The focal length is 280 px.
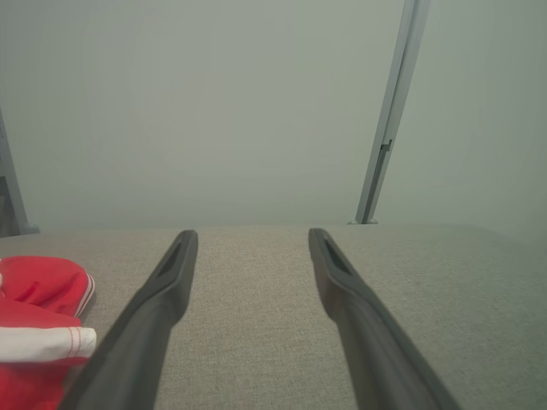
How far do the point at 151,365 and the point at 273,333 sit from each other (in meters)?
0.231

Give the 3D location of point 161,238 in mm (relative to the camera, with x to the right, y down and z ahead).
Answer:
(-182, 54, 445)

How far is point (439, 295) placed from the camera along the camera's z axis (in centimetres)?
36.0

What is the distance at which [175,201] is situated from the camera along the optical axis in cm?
76.5

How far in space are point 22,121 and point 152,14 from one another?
1.265 feet

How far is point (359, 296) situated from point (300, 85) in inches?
29.03

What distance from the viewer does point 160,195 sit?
2.452ft

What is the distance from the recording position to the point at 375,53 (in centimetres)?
74.8

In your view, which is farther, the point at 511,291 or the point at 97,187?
the point at 97,187

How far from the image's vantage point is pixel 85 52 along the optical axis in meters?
0.591

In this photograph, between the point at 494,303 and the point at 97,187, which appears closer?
the point at 494,303

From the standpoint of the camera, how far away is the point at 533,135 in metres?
0.961

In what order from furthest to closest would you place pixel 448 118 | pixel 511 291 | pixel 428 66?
1. pixel 448 118
2. pixel 428 66
3. pixel 511 291

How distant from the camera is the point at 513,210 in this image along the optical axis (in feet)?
3.556

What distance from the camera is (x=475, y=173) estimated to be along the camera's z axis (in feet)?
3.171

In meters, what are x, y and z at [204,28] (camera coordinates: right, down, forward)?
(-0.156, -0.397, 0.633)

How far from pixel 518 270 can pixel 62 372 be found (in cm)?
61.6

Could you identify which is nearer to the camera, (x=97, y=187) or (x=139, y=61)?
(x=139, y=61)

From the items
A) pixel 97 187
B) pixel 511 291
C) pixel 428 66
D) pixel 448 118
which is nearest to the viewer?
pixel 511 291

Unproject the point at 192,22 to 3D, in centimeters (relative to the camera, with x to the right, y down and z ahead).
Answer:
(-18.0, -40.7, 62.3)

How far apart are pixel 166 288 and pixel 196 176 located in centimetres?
70.9

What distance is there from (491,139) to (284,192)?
696mm

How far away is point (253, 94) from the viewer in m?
0.713
